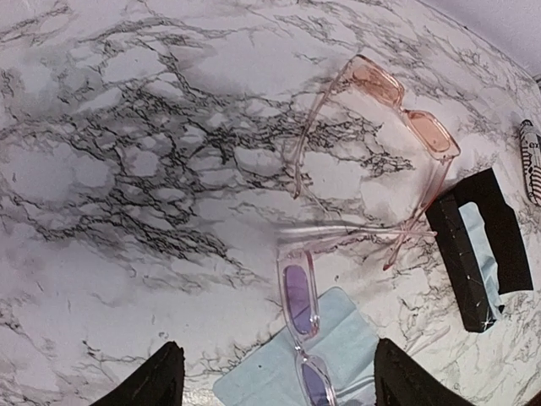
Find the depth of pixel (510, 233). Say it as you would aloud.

twenty-five centimetres

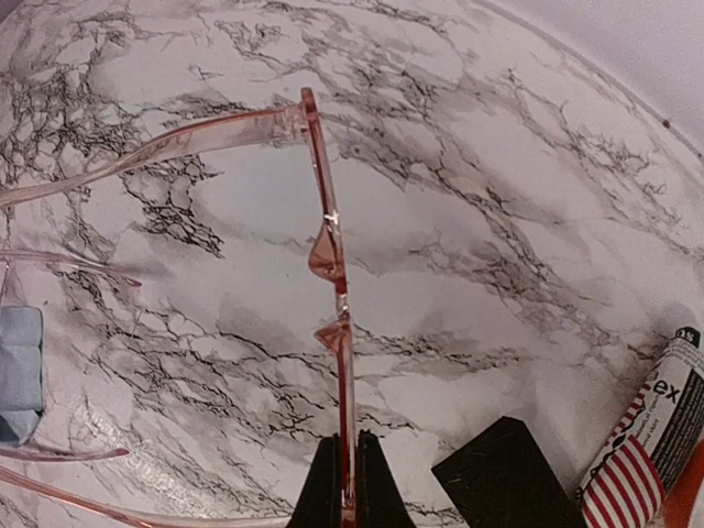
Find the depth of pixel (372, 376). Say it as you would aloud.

twenty-one centimetres

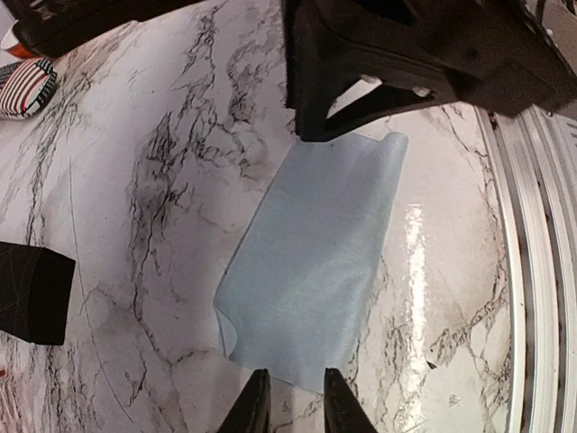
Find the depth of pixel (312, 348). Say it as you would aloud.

thirteen centimetres

